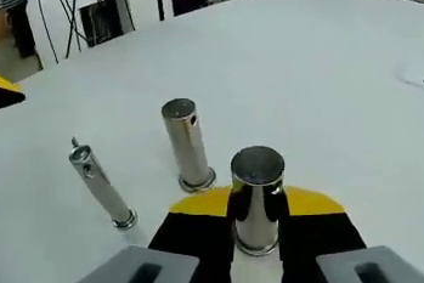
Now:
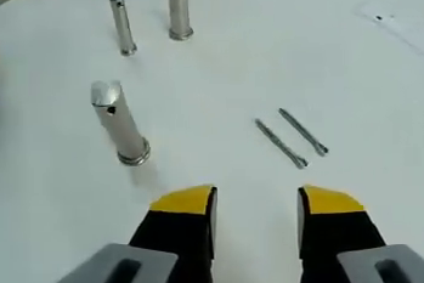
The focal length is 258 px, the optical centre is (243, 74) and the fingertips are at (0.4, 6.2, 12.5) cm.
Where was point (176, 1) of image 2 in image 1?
[185, 141]
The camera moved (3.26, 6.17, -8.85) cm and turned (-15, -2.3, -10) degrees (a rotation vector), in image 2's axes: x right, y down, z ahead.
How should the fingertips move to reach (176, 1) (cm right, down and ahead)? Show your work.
In image 1: (185, 141)
Lens distortion: too large to triangulate
Depth ≈ 23.7 cm
Right of the camera ≈ -6.5 cm
Down from the camera ≈ -7.1 cm
Offset = (right, down, depth) - fingertips = (-6.5, -7.1, 23.7) - (0.4, 6.2, 12.5) = (-6.9, -13.3, 11.2) cm
Between the fingers? no
